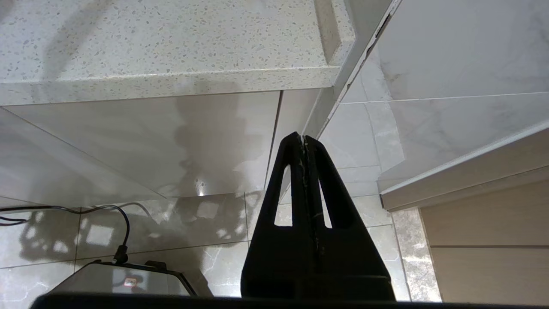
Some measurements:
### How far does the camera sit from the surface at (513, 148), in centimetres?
59 centimetres

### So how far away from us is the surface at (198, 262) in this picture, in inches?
46 inches

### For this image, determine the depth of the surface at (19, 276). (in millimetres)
1087 millimetres

